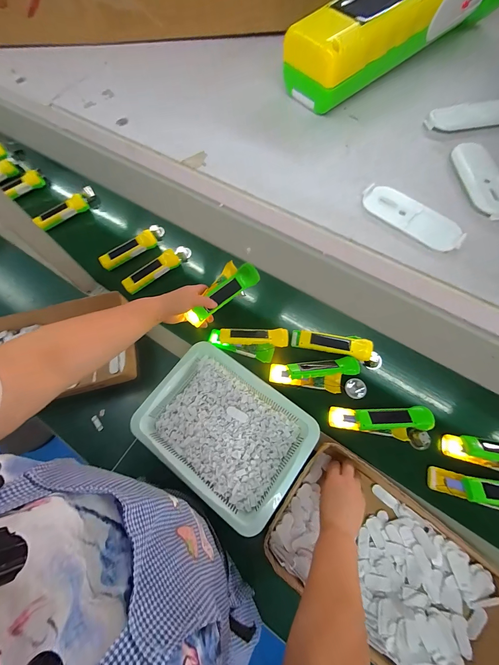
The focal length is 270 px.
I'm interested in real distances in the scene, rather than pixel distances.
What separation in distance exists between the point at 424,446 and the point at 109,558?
2.032 feet

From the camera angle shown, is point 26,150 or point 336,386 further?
point 26,150

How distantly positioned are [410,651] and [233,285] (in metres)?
0.713

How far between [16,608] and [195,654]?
14.2 cm

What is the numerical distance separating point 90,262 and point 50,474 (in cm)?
84.3

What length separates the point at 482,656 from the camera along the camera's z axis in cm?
44.5

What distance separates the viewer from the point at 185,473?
51.8 centimetres

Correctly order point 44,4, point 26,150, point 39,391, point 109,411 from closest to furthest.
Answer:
point 44,4
point 39,391
point 109,411
point 26,150

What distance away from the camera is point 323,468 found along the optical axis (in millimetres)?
569

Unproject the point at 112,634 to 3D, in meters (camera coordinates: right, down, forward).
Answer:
(-0.097, 0.216, 0.194)

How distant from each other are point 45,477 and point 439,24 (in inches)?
18.15

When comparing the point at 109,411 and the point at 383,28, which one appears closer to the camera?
the point at 383,28

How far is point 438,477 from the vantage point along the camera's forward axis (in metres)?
0.559

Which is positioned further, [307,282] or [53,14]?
[53,14]

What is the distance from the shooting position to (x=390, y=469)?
0.624 m

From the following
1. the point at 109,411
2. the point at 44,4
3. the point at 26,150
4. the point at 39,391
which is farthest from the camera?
the point at 26,150

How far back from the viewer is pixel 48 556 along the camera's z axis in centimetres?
20.4

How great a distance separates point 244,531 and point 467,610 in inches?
16.81

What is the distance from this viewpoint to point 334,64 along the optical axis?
14.3cm

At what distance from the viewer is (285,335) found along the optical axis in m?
0.672

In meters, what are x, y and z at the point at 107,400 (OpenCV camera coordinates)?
(-0.367, 0.175, 0.702)

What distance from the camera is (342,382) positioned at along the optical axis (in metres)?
0.645

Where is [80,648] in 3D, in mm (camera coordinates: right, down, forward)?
(-112, 210, 180)
